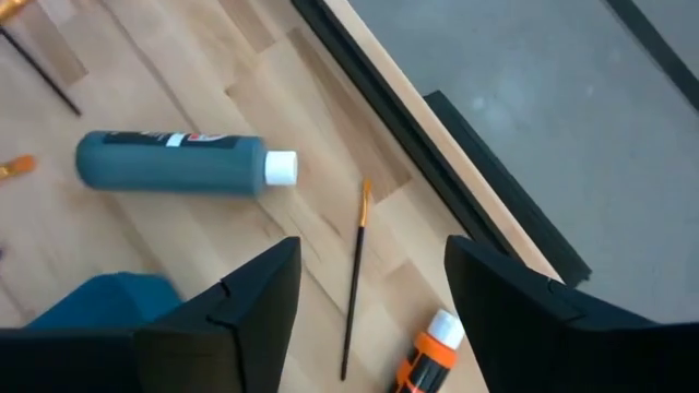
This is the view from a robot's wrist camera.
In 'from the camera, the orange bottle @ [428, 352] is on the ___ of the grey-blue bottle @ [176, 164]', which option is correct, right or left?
right
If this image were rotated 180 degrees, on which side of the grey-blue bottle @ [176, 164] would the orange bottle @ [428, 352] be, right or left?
left
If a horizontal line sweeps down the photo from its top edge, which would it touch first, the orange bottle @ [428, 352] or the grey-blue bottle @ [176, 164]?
the grey-blue bottle
